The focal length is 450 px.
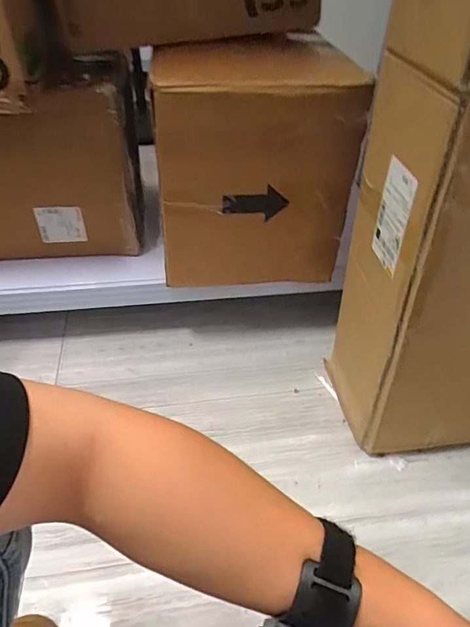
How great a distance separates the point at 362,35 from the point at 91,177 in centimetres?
57.6

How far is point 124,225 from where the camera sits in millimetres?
866

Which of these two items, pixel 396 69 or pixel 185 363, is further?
pixel 185 363

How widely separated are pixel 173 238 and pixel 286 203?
191 millimetres

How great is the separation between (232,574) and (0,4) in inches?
26.41

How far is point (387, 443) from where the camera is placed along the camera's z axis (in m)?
0.712

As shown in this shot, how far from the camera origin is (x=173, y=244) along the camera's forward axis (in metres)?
0.747

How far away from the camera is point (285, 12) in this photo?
2.313 feet

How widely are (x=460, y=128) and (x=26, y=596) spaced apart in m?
0.719

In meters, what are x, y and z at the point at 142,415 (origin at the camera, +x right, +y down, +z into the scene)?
(-0.056, 0.062, 0.272)

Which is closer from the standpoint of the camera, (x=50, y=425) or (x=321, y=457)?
(x=50, y=425)

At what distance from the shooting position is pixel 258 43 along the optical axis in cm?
68.2

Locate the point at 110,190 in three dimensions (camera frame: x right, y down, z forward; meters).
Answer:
(-0.227, -0.225, 0.824)

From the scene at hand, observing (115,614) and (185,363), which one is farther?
(185,363)

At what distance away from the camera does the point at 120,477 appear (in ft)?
0.781

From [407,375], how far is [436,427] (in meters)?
0.101

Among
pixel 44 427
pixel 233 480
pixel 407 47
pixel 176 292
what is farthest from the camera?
pixel 176 292

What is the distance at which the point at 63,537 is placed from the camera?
2.028 feet

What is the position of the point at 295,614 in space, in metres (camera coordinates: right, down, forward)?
(0.033, 0.162, 0.242)

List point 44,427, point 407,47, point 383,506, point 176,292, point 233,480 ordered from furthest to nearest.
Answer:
1. point 176,292
2. point 383,506
3. point 407,47
4. point 233,480
5. point 44,427

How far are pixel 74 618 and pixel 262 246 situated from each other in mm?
589

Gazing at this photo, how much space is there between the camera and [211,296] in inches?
33.56

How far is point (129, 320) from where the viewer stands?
0.957 m
